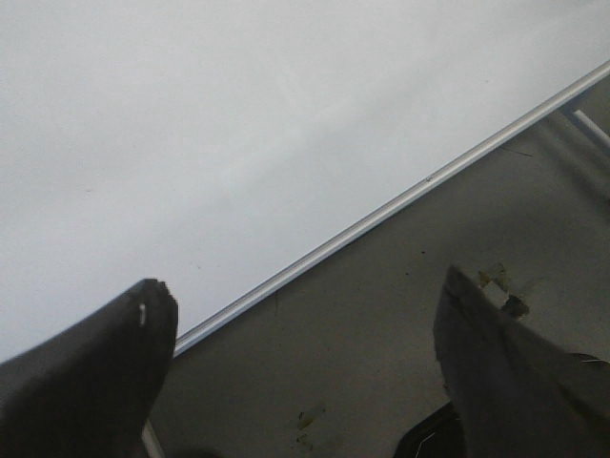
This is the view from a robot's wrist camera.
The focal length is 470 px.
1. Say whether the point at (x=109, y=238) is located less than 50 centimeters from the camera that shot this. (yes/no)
yes
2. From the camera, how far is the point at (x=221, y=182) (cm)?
38.6
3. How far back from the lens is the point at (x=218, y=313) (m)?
0.453
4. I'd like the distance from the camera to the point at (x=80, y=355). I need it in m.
0.077
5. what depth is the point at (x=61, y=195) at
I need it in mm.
335
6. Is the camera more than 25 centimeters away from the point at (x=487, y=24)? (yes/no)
yes
